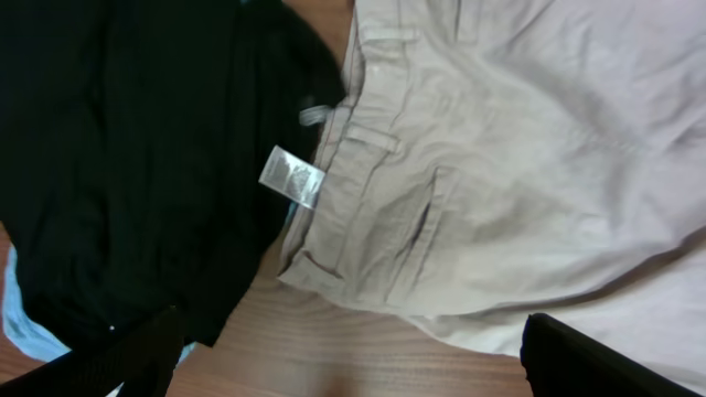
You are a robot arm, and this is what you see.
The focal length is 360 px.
Toward which side edge of the image should the beige cloth near 513,150 be moved to line up with the gripper? left
Measured directly from the gripper's fingertips, is the black garment near 158,89 more than 17 centimetres away? yes
Image-space vertical direction needed to move the black garment near 158,89 onto the beige cloth near 513,150: up or down? down
Does a forward translation of 60 centimetres carry the gripper's fingertips past the point level with the beige cloth near 513,150? yes
